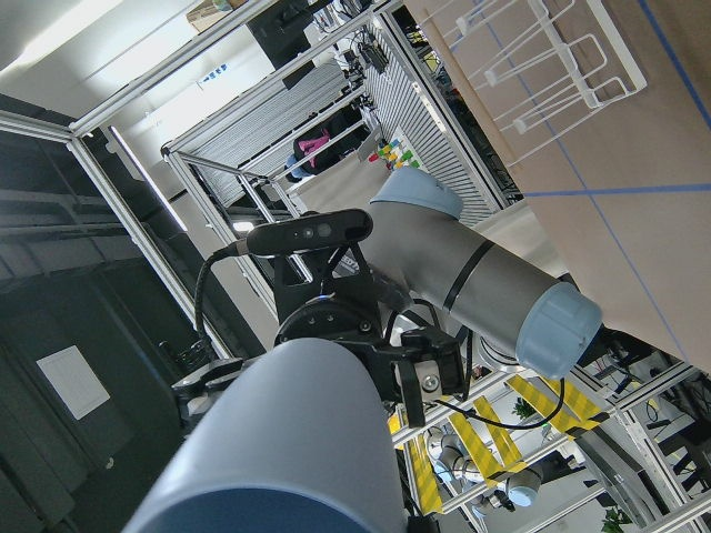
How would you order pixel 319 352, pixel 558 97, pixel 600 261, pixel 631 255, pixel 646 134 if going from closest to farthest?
pixel 319 352 → pixel 646 134 → pixel 558 97 → pixel 631 255 → pixel 600 261

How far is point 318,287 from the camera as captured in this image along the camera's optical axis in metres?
0.37

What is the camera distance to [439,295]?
45.2 centimetres

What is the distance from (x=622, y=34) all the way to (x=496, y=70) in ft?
1.44

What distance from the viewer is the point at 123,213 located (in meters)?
1.38

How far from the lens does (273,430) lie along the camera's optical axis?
5.47 inches

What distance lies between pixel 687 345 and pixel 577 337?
71.2 cm

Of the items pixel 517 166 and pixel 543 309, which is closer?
pixel 543 309

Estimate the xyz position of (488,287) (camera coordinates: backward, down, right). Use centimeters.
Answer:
(-43.2, 1.9, 11.2)

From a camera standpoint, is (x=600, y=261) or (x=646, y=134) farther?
(x=600, y=261)

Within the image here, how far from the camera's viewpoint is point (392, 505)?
0.14 metres

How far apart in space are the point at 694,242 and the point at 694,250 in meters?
0.02

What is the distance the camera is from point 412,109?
219.2cm

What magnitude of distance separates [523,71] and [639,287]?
1.556ft

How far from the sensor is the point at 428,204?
1.530 ft

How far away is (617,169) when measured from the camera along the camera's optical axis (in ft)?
2.68

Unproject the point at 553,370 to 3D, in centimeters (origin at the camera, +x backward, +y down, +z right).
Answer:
(-42.7, 8.8, 16.5)

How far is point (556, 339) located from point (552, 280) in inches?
2.04

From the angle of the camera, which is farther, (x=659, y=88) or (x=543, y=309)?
(x=659, y=88)

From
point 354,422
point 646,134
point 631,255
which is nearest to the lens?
point 354,422

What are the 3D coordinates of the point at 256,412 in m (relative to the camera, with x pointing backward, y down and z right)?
(-0.147, 0.042, -0.029)

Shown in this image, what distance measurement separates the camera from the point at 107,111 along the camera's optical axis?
4.462 ft

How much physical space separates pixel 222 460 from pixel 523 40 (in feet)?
2.91
